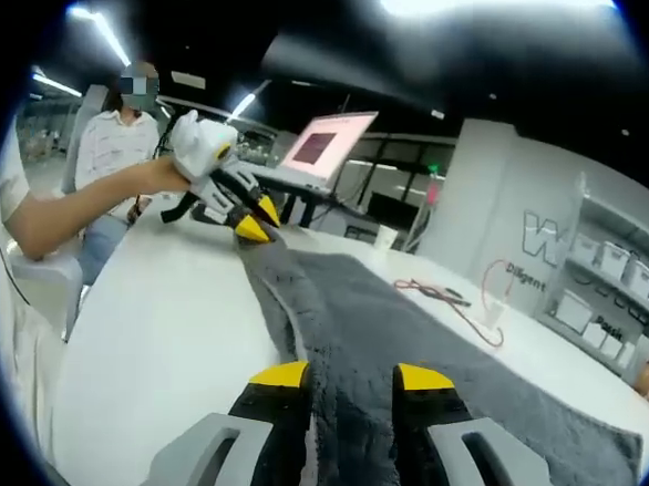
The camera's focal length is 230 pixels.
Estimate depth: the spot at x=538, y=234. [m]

Approx. 1.708 m.

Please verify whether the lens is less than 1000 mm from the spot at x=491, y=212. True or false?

False.

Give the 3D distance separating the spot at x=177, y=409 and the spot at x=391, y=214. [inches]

Approx. 139.8 in.

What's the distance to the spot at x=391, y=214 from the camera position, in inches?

Approx. 134.8 in.

